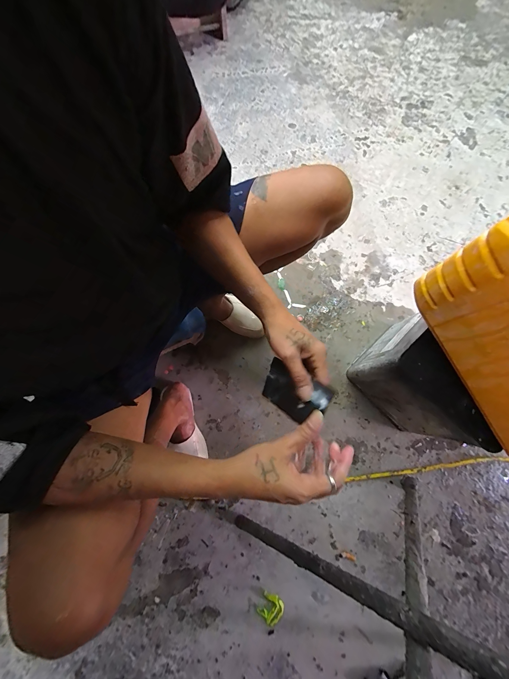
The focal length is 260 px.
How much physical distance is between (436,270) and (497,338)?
131mm

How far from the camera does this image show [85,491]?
0.925ft

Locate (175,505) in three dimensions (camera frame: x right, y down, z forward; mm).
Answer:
(-209, 438, 687)

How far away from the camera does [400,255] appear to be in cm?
86.7

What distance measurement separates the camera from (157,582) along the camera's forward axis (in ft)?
2.114

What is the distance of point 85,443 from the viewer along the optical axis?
12.03 inches

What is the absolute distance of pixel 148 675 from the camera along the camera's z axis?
2.007 ft

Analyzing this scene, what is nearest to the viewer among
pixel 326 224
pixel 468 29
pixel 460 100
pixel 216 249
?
pixel 216 249

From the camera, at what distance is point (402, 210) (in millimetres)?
907

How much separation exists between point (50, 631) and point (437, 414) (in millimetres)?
664

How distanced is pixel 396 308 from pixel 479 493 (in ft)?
1.827

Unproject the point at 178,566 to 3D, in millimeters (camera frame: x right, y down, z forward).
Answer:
(-191, 569, 655)

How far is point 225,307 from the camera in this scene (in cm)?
72.4

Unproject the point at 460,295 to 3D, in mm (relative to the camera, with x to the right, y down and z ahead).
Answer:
(305, -65, 387)

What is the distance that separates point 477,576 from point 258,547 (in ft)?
1.875

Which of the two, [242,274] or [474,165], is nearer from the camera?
[242,274]

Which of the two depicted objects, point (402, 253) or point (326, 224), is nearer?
point (326, 224)

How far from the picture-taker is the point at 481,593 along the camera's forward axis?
2.186 ft

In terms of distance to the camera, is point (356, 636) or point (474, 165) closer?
point (356, 636)

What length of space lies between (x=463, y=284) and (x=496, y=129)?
1.137 m

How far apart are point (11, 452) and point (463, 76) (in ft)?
5.868

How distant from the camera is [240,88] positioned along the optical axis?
1032 mm

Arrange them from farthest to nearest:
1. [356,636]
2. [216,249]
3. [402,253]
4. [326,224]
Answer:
[402,253] → [356,636] → [326,224] → [216,249]
